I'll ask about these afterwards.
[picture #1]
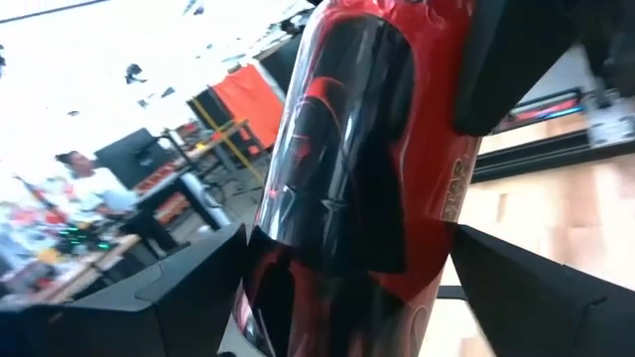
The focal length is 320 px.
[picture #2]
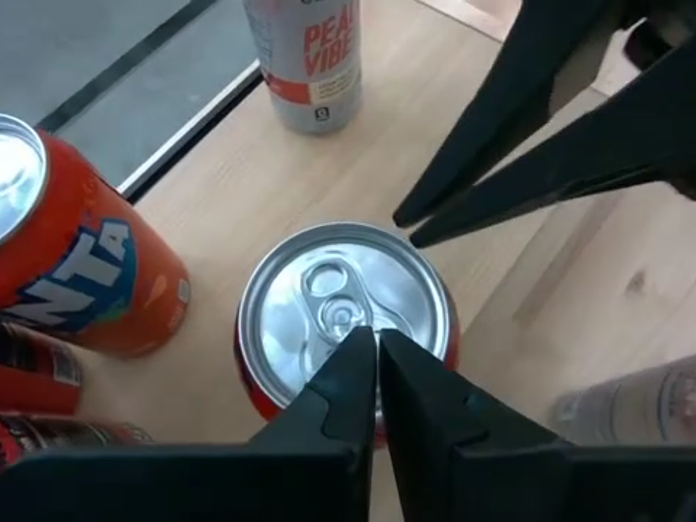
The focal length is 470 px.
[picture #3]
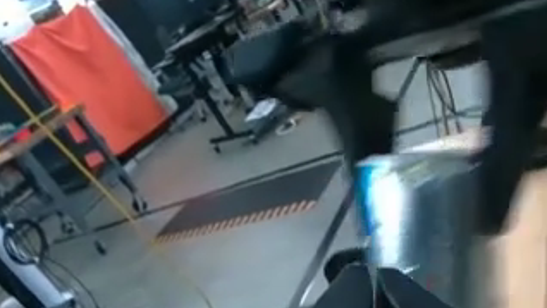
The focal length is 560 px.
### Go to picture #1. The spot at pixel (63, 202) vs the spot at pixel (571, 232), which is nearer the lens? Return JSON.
{"result": "spot at pixel (571, 232)"}

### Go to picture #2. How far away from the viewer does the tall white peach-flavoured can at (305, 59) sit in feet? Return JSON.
{"result_ft": 0.8}

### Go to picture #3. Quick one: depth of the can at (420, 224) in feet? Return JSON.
{"result_ft": 0.6}

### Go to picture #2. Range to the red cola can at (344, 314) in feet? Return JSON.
{"result_ft": 0.4}

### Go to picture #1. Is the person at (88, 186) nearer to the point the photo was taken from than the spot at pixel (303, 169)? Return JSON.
{"result": false}

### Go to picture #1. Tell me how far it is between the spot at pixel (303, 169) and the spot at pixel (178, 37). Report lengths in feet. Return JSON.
{"result_ft": 17.1}

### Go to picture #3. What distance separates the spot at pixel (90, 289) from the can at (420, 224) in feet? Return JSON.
{"result_ft": 13.0}

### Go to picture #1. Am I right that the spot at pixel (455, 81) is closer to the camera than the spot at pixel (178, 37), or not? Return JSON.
{"result": true}

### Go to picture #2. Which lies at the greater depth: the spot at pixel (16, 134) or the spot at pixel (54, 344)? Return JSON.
{"result": "spot at pixel (54, 344)"}

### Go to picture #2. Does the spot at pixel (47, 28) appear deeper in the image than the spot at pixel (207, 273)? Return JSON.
{"result": true}

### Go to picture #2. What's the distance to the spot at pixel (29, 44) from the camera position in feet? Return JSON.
{"result_ft": 5.1}

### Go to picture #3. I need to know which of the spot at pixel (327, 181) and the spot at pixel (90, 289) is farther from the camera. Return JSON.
{"result": "spot at pixel (90, 289)"}

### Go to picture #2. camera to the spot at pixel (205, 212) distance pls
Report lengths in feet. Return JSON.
{"result_ft": 0.9}

